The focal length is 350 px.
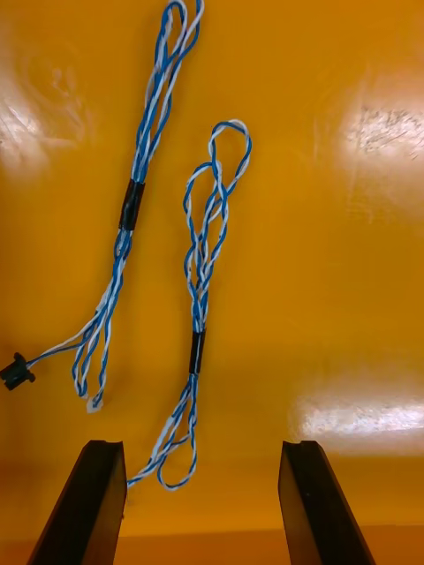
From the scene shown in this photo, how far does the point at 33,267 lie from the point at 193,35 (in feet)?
0.326

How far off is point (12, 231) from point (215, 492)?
0.153 meters

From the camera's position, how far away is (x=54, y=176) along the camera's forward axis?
124mm

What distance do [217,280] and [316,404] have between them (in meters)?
0.078

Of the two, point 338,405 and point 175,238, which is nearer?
point 175,238

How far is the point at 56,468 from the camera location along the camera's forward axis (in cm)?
16.2

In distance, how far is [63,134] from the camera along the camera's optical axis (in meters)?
0.120

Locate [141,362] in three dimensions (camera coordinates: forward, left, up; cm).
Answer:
(14.8, 2.7, -3.4)

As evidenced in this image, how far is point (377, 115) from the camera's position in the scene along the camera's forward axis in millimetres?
125

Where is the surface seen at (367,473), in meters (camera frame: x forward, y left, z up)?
(0.178, -0.084, -0.099)

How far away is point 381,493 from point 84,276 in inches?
7.39

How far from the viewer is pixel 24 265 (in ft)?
0.434

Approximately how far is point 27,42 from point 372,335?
171 millimetres

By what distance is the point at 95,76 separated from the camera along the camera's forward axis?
0.116 m

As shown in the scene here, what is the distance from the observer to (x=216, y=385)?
154 mm

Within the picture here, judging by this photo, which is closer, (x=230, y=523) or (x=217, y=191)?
(x=217, y=191)

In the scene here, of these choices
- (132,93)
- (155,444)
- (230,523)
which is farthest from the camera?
(230,523)

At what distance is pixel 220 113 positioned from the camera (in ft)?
0.399

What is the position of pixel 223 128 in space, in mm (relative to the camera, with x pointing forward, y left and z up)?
(122, -7, 54)

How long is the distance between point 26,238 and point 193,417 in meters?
0.101

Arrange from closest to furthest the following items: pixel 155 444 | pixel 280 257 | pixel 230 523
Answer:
pixel 280 257 < pixel 155 444 < pixel 230 523

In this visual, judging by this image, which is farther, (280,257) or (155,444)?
(155,444)

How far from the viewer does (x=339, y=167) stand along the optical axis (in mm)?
130
